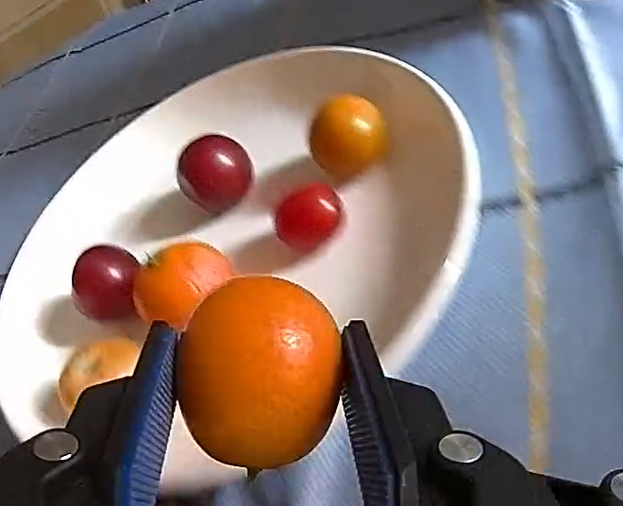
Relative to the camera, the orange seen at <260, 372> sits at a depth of 10.7 cm.
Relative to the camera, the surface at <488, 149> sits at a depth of 26.8 cm.
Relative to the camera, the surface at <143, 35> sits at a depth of 55.6 cm.
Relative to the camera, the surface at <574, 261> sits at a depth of 21.3 cm.
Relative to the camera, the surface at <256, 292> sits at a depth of 11.7 cm.
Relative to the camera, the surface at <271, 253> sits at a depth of 27.6 cm.
